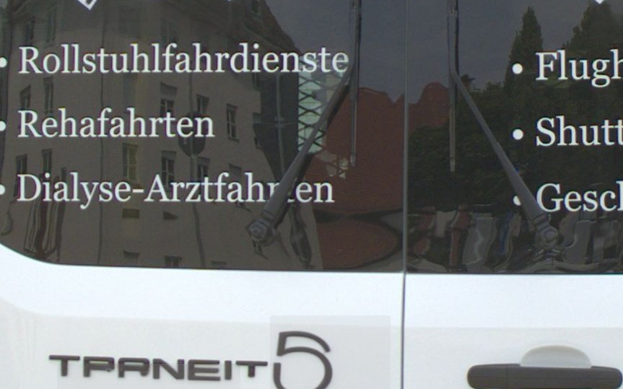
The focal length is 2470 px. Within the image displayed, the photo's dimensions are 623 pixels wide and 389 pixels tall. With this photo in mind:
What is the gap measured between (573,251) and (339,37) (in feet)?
1.61

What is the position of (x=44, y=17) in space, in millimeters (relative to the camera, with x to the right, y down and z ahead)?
(-416, -273, 3857)

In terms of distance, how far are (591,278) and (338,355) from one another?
0.41m

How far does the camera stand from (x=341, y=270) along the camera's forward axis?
12.5 ft

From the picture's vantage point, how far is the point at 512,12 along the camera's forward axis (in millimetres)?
3780

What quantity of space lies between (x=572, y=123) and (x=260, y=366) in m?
0.61

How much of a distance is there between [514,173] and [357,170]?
0.24 metres

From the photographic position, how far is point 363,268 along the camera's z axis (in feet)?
12.3

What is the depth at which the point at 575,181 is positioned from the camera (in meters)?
3.78

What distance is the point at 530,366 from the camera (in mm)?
3755

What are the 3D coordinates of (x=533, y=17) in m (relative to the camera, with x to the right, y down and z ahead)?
(0.34, -0.27, 3.83)

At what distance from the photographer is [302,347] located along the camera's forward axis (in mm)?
3838

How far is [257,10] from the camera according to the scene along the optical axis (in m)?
3.90

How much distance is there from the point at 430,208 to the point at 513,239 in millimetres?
152

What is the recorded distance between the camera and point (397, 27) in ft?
12.6

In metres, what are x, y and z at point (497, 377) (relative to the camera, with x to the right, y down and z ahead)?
(0.29, 0.28, 3.80)

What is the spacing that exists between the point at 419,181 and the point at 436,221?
3.9 inches

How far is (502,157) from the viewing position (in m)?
3.64
